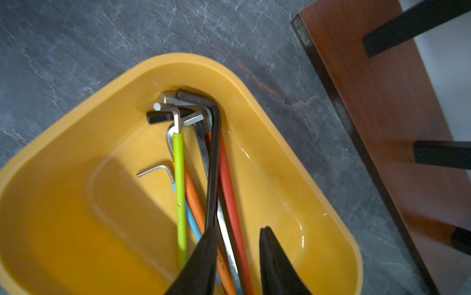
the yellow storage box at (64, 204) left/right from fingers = 4.7 inches to the left
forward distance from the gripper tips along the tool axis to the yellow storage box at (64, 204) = 0.8 inches
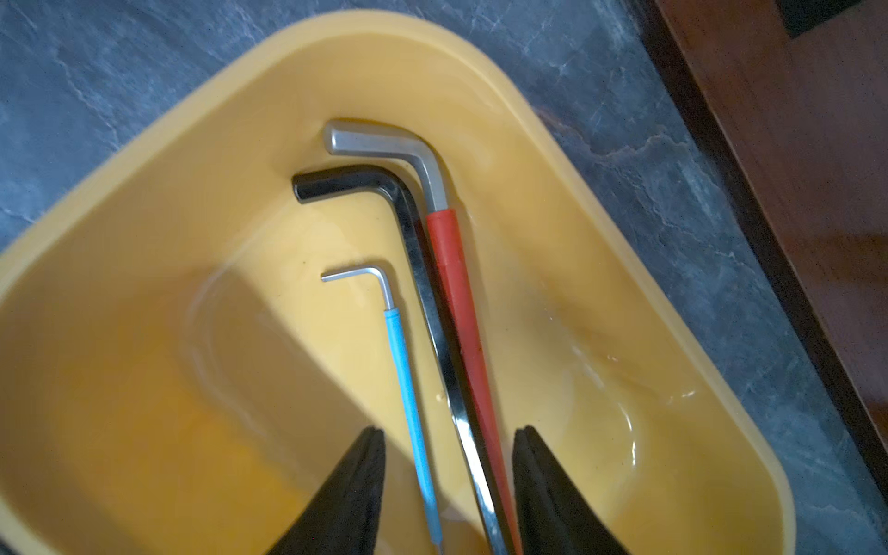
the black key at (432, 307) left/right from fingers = 0.2 inches to the left
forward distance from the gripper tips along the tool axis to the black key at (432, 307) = 2.1 inches
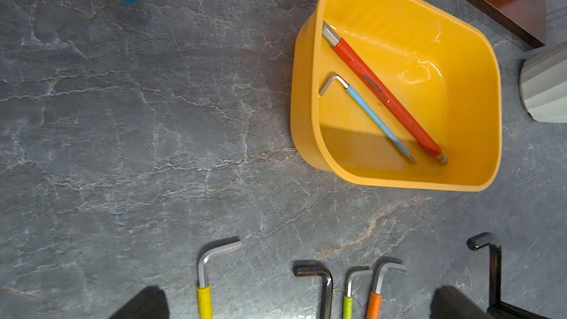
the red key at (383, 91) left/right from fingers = 3.8 inches to the right
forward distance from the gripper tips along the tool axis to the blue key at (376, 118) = 8.6 inches
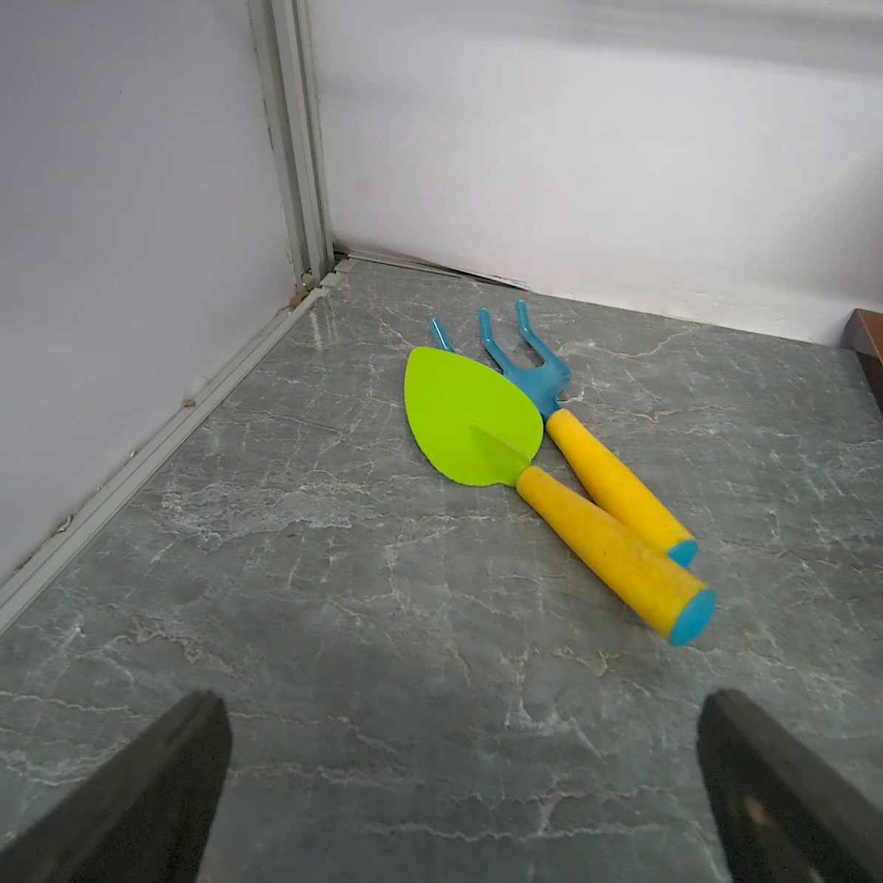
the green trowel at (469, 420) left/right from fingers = 0.4 inches to the right
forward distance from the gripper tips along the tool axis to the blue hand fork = 9.2 inches
